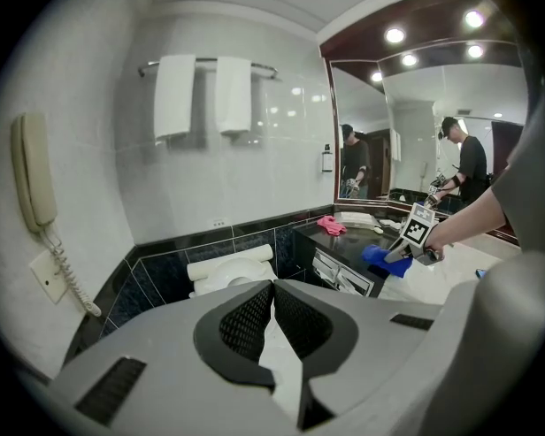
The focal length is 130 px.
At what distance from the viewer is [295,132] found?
62.2cm

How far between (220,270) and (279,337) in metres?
0.397

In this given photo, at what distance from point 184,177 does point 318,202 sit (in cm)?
73.8

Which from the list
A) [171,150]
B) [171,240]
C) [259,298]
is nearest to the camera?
[259,298]

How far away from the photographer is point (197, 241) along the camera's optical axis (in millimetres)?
563

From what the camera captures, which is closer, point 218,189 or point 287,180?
point 218,189

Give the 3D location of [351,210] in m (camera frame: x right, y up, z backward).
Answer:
(0.552, 0.053, -0.853)

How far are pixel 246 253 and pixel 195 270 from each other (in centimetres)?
25.2

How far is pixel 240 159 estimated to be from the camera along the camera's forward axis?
0.549 metres

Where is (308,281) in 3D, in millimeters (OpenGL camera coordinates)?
(293, -527, -1027)

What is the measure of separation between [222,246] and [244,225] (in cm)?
14.7

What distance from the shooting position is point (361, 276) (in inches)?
16.88

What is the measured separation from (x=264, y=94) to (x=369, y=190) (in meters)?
0.866

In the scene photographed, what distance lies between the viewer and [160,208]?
45.6 centimetres

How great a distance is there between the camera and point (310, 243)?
26.62 inches

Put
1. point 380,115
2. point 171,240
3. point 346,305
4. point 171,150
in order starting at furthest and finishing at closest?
point 380,115, point 171,240, point 171,150, point 346,305

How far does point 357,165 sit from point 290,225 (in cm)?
61.3

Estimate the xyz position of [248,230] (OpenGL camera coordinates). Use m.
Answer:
(-0.121, -0.062, -0.660)

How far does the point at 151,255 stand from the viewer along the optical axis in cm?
47.7

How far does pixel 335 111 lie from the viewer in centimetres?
68.4

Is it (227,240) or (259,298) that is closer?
(259,298)

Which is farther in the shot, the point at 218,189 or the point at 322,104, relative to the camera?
the point at 322,104

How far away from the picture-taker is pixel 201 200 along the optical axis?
52.5 centimetres
